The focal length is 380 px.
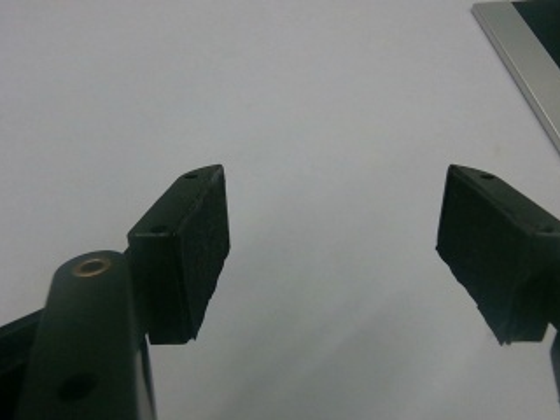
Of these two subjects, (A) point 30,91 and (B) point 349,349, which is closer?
(B) point 349,349

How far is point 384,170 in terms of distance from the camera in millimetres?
209

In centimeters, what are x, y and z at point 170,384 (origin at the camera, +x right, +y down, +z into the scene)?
(-4.4, 7.0, 15.6)

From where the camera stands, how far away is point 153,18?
0.977 ft

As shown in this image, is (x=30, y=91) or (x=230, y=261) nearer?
(x=230, y=261)

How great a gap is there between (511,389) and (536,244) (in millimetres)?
111

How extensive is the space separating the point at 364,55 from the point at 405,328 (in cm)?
19.2

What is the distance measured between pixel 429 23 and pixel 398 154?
0.14 m

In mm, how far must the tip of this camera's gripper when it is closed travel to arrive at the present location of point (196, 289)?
44

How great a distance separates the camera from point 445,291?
0.17 m

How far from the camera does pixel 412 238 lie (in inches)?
7.30

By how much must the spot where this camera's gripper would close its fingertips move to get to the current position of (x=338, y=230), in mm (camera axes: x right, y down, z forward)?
(16, 15, 84)

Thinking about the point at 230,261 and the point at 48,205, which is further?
the point at 48,205

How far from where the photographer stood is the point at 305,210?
19.8 cm

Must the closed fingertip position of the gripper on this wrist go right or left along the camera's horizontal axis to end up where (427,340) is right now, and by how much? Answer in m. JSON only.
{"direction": "right", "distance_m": 0.050}

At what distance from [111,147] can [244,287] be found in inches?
4.69

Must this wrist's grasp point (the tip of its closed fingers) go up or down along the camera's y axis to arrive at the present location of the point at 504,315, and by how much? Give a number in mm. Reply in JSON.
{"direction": "down", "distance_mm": 28}

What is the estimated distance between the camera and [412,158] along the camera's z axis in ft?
0.70

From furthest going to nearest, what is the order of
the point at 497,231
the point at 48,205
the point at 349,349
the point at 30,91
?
the point at 30,91, the point at 48,205, the point at 349,349, the point at 497,231

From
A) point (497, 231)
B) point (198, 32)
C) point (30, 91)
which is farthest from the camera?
point (198, 32)

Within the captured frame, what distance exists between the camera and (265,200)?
203mm

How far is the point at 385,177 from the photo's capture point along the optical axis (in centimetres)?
20.7

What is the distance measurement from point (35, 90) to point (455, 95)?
0.27 m

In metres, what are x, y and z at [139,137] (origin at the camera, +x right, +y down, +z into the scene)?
(-0.082, -0.043, 0.231)

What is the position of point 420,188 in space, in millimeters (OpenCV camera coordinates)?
(77, -12, 201)

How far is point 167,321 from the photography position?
0.08 metres

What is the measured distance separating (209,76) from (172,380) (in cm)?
18.9
